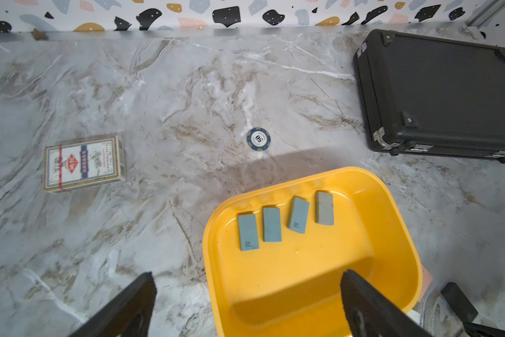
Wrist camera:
Query: Is the right half of the image free of the card pack?
Options: no | yes
Result: yes
Query: With the least rotation, the arm should get the card pack off the edge of the image. Should the camera yaw right or left?
Options: right | left
Result: right
